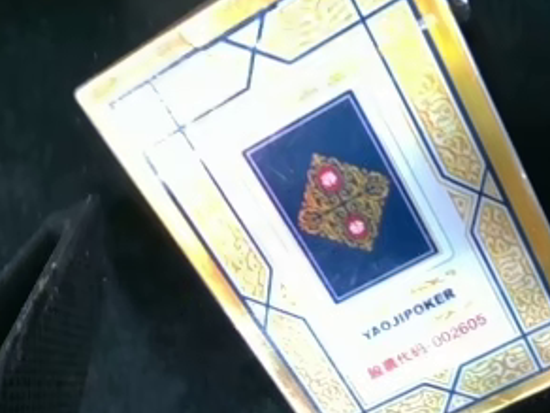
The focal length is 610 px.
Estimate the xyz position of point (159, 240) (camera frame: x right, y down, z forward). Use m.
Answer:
(-0.025, 0.007, 0.130)

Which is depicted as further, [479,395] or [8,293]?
[479,395]

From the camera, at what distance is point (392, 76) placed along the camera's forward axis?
10.1cm

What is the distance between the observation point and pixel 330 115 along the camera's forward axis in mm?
103

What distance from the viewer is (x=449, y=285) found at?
11.3 centimetres

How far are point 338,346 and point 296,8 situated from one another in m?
0.062

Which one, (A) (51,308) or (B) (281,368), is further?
(B) (281,368)

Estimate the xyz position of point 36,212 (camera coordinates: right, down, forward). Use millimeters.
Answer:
(-50, 1, 128)

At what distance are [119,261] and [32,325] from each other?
45 millimetres

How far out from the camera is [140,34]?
0.383 ft

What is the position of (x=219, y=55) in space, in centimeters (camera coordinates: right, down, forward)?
(-0.9, -2.4, 10.0)

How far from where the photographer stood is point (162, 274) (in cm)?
13.3

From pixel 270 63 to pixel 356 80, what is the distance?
0.015m

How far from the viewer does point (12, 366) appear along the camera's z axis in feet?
0.262

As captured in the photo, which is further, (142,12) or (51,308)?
(142,12)

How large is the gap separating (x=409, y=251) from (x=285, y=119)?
0.033m

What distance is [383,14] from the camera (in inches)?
3.87

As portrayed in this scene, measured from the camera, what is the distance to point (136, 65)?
0.329 ft

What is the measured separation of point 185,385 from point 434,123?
0.083 meters

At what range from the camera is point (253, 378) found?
141 millimetres

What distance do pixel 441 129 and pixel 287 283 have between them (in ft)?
0.128
